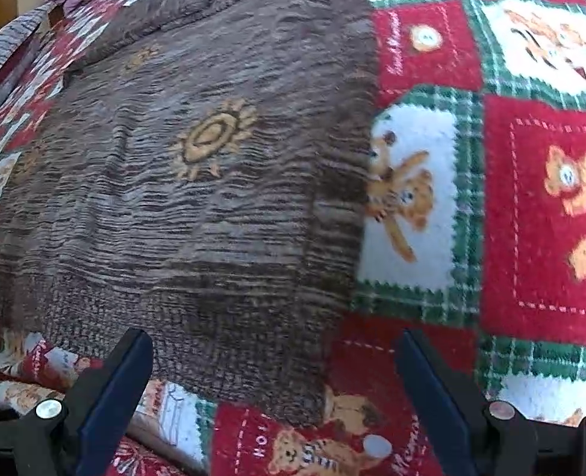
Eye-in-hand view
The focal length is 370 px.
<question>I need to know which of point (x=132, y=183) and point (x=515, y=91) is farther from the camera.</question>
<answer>It's point (x=132, y=183).</answer>
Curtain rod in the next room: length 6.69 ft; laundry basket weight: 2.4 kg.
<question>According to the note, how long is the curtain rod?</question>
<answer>6.69 ft</answer>
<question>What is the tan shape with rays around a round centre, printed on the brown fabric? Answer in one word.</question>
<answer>Sun</answer>
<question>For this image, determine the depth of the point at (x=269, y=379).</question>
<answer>Approximately 5.0 in.</answer>
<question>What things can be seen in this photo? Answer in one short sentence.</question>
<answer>A piece of streaky brown fabric lies on a patterned patchwork cover, with two dark gripper fingers at the bottom.</answer>
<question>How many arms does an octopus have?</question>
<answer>Eight arms</answer>
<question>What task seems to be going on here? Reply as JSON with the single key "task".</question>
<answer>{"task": "handling or folding a piece of cloth laid out flat"}</answer>
